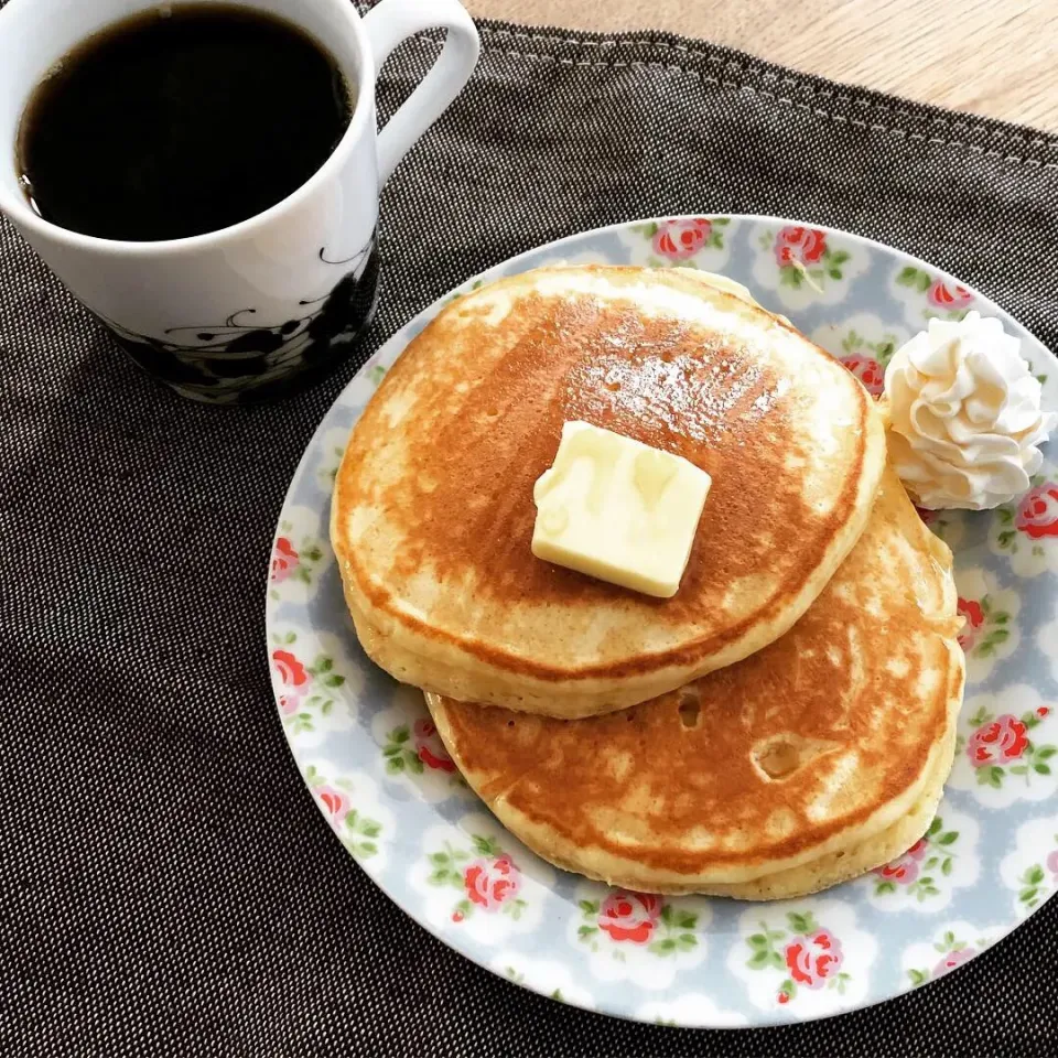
**Would you mind estimating how wide the pat of butter at [618, 510] is? Tell me briefly.**
The pat of butter at [618, 510]: about 3.4 cm.

**Is the width of the whipped cream dollop at [964, 416] above 2 cm? Yes or no?**
yes

**Do you know how wide the pancake at [507, 433] is? Tell me briefly.**
Somewhere near 12.2 cm.

**What's the distance from my viewpoint to the pat of butter at [618, 510]? Tell me briefly.**
Roughly 32.7 cm from the viewpoint.

**Tell me the distance between the bottom pancake at [753, 745] and the air hole in pancake at [786, 755]. Tell me briefly.**
About 0.8 cm, straight-line.

